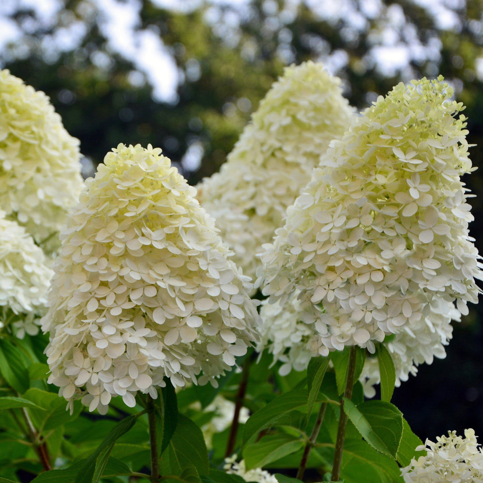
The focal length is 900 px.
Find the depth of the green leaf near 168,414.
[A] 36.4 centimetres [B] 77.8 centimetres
[B]
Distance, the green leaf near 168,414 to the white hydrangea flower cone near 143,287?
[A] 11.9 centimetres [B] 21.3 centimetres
[A]
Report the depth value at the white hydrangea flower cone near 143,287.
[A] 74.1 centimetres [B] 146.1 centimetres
[A]
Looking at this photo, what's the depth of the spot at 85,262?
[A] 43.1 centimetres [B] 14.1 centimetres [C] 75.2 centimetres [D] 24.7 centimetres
[C]
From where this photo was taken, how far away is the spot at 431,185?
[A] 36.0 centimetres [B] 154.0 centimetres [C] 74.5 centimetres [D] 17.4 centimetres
[C]
